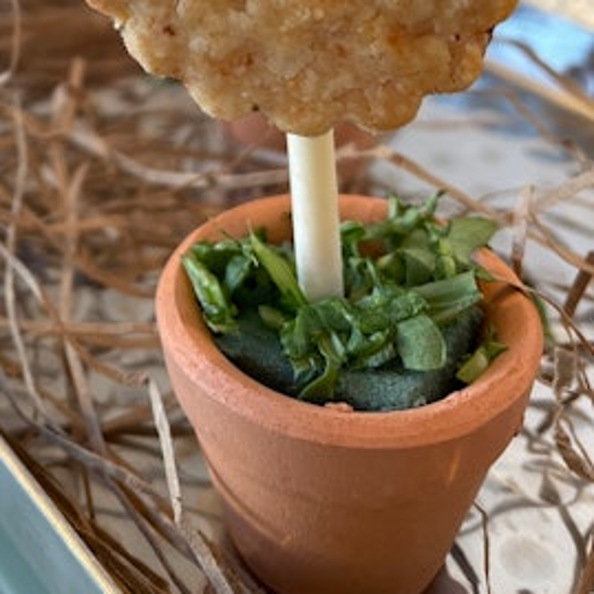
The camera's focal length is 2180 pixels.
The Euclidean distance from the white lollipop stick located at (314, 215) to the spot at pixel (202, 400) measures 0.02 m.
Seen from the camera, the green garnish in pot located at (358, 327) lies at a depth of 0.23 m.
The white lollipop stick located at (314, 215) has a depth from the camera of 0.23 m.
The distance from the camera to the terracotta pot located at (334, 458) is 0.22 m.
